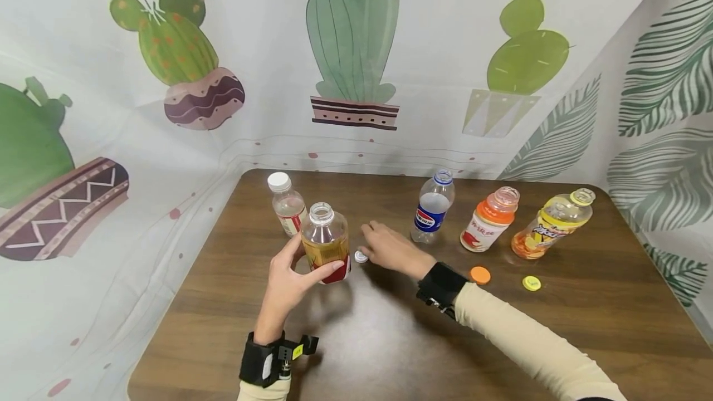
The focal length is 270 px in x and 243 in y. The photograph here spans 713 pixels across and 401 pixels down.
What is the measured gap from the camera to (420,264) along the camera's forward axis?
42.3 centimetres

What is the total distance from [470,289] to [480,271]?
0.192m

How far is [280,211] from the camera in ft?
1.802

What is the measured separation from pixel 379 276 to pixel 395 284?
0.039 metres

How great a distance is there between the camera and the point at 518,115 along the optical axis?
0.545 metres

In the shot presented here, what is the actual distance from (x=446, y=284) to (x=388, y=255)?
0.102 metres

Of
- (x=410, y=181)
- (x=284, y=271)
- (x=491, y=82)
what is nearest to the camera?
(x=284, y=271)

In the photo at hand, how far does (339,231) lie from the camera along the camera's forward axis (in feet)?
1.177

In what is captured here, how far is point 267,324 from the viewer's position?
1.180ft

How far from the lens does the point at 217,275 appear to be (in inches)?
22.23

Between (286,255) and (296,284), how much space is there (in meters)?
0.049

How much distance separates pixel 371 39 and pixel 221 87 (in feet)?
1.045

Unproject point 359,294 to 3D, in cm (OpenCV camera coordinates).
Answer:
(-0.6, 21.1, 54.3)

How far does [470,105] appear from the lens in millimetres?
539

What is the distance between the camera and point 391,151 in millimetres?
669

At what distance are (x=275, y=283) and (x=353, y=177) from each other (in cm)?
45.7

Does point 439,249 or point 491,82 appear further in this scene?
point 439,249

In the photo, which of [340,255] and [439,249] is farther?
[439,249]

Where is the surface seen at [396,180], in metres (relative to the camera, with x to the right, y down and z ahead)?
(0.095, -0.065, 0.745)

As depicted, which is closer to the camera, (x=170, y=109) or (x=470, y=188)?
(x=170, y=109)

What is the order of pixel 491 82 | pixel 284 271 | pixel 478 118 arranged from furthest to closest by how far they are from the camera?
pixel 478 118
pixel 491 82
pixel 284 271

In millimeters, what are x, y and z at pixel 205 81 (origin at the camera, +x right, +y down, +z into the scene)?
(-292, -247, 497)

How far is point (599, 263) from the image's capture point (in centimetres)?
57.6
